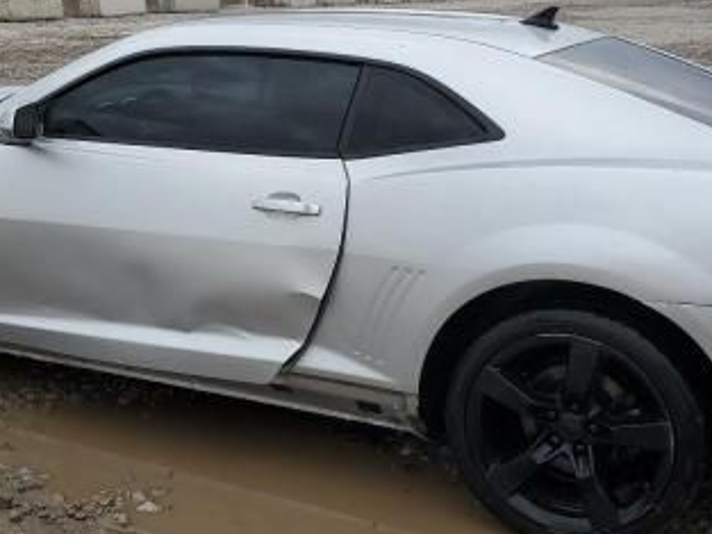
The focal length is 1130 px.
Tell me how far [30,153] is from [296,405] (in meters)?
1.29

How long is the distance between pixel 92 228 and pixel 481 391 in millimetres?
1414

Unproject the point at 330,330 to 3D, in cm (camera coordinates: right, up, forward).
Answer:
(-8, -19, 341)

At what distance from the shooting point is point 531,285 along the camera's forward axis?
3.13 meters

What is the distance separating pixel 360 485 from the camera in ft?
12.1

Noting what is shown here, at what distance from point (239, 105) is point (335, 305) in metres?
0.77

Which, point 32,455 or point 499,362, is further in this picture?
point 32,455

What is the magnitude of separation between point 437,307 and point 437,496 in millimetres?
736

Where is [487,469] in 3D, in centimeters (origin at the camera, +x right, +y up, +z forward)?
(39, -59, 329)

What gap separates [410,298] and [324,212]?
376 mm

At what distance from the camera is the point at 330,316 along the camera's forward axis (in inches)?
134

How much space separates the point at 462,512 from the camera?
3.50 m

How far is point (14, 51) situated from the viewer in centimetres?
1771

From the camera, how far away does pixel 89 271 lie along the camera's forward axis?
3.75 m

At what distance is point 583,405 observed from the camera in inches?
122

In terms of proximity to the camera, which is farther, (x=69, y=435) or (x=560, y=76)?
(x=69, y=435)

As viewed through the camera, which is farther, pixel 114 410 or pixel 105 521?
pixel 114 410

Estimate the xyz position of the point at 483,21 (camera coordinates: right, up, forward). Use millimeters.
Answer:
(456, 880, 4048)

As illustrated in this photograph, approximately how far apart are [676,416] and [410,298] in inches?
31.6

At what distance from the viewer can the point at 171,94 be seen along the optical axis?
379 cm

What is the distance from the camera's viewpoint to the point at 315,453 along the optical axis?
3.90 metres
